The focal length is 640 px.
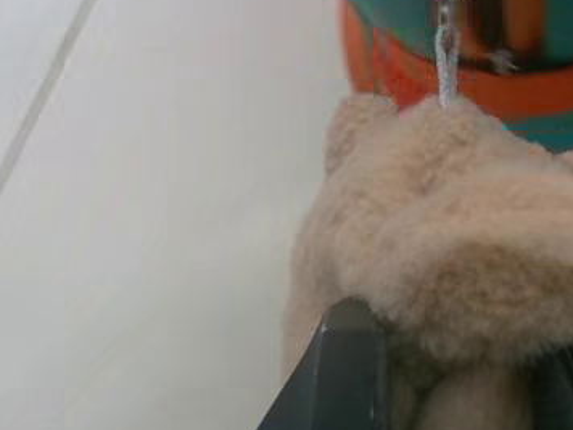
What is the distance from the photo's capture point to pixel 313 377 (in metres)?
0.066

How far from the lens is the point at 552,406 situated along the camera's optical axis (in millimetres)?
64

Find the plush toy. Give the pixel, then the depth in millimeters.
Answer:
[485, 260], 67 millimeters

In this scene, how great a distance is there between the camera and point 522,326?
6.6cm

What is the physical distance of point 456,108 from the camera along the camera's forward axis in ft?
0.325

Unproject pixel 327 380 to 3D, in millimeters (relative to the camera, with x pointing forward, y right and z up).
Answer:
(65, 4, -17)

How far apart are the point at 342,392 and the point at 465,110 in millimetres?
54

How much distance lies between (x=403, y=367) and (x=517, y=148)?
37 millimetres

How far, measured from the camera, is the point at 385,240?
0.079 m

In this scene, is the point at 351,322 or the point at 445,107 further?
the point at 445,107

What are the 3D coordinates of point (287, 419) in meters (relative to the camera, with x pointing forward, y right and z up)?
(0.066, 0.000, -0.022)

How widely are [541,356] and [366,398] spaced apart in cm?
2.1

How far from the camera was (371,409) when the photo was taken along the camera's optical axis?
0.063m

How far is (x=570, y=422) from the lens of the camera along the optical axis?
0.197 feet

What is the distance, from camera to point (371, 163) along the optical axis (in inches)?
3.81

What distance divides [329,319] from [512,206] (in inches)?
0.96
